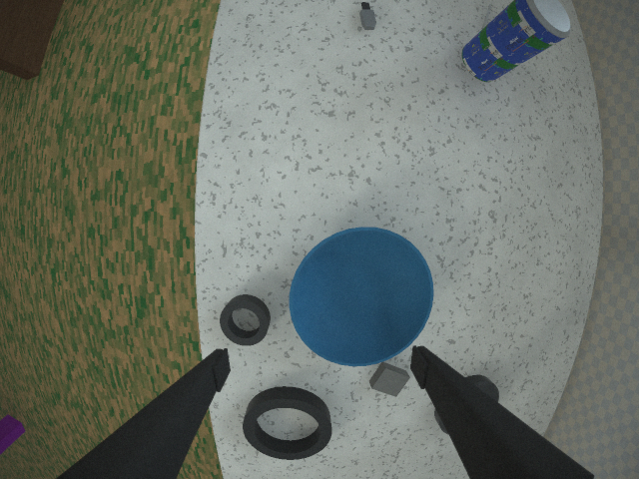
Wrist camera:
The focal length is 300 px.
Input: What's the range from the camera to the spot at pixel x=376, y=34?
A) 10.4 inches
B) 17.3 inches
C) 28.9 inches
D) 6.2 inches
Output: A)
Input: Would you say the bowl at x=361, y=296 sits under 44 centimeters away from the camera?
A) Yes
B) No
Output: A)
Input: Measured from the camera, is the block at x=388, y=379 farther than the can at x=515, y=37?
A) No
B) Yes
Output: B)
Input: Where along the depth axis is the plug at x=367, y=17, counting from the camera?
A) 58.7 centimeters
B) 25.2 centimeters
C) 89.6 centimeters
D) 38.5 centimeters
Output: B)
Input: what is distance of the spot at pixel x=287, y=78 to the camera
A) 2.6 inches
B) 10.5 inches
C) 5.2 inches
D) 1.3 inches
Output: B)
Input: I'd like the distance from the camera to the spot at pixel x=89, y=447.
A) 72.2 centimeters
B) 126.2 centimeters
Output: B)
